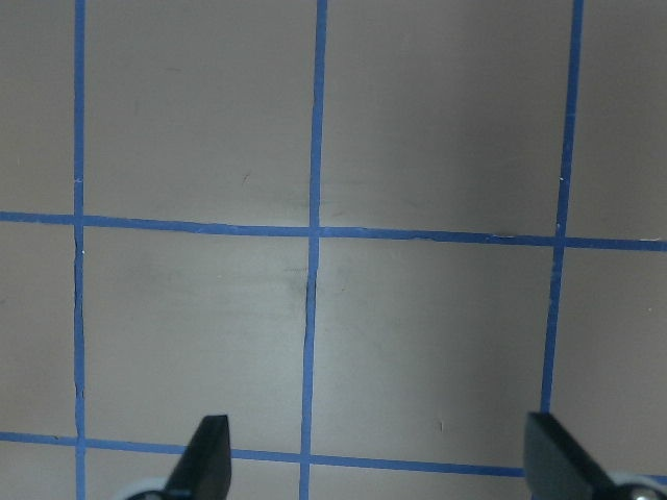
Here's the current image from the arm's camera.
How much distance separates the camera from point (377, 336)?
About 48.7cm.

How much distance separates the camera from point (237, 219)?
About 48.2cm.

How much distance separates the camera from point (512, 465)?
About 49.3cm.

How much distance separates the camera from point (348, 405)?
About 49.5cm.

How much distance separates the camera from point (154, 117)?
About 47.6cm.

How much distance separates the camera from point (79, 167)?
About 48.4cm.

